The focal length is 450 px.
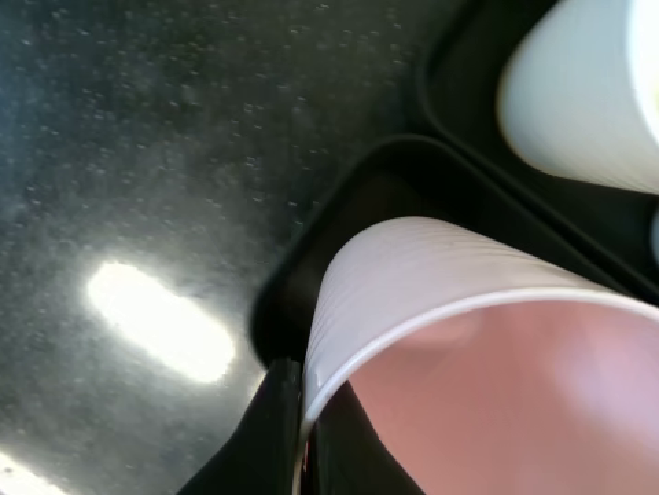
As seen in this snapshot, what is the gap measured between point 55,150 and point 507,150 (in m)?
0.184

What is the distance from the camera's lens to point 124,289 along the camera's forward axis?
6.93 inches

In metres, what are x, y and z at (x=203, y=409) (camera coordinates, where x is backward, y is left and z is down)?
(-0.185, 0.054, 0.069)

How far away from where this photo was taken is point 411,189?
0.613ft

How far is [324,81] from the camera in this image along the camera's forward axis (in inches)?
6.98

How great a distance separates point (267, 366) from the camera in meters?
0.185

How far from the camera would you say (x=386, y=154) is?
17.8 centimetres

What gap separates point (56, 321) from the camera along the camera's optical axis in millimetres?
174

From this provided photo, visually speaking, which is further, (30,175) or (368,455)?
(30,175)

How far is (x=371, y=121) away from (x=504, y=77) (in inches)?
2.16

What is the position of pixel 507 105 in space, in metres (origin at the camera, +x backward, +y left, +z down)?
(-0.177, -0.067, -0.054)

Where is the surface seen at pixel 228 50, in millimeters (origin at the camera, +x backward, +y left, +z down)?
(-172, 40, -78)

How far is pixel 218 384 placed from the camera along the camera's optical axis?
18.5 cm

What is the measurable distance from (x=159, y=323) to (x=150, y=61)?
0.348 ft

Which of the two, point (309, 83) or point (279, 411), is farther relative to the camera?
point (309, 83)

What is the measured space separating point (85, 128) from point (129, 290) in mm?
68

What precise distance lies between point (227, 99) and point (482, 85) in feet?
0.335

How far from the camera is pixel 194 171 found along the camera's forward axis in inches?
6.89

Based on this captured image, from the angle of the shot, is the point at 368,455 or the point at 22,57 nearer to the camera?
the point at 368,455

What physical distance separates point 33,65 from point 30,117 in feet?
0.067

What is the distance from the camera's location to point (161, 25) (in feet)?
0.552
